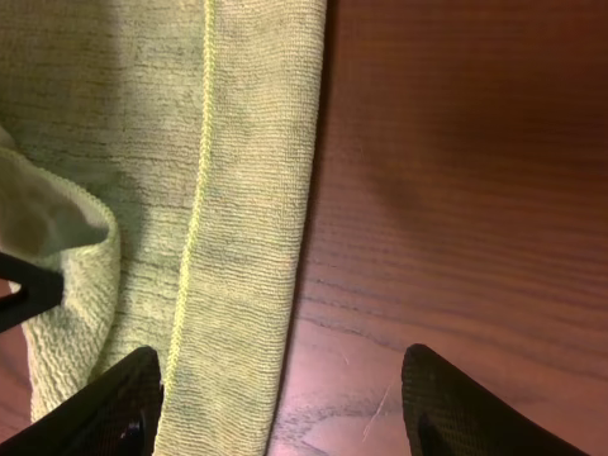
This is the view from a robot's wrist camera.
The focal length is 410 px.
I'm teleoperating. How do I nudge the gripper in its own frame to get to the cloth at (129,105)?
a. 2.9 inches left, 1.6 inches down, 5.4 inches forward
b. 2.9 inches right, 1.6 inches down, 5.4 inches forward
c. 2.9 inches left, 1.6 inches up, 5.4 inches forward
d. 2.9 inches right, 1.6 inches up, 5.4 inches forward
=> c
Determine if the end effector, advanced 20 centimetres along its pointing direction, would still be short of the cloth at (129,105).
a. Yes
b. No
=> b
